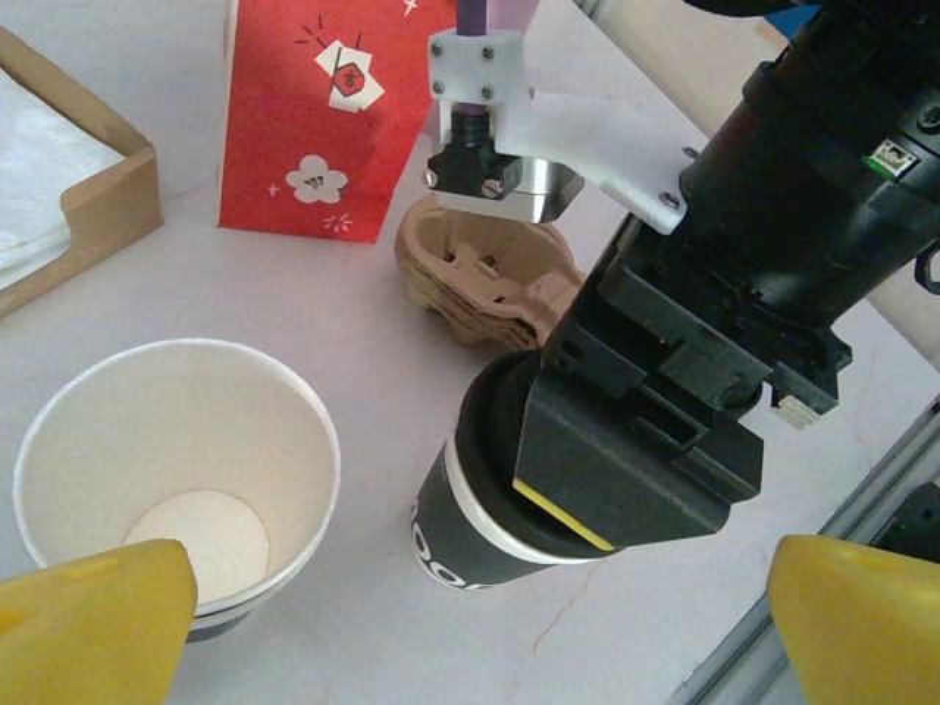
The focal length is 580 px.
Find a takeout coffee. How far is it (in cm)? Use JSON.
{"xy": [176, 470], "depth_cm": 25.2}
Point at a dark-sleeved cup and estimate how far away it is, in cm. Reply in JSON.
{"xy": [463, 529], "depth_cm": 23.5}
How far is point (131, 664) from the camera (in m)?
0.08
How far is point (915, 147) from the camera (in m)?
0.11
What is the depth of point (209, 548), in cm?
27.2
